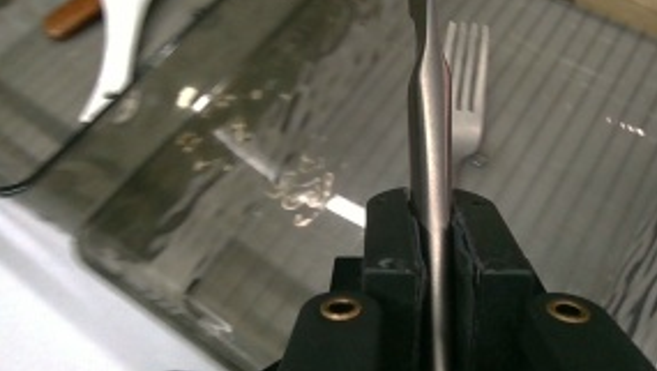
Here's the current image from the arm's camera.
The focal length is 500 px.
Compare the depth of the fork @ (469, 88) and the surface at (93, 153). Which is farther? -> fork @ (469, 88)
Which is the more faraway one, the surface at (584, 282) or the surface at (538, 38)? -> surface at (538, 38)
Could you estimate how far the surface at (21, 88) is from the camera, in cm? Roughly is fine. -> 28
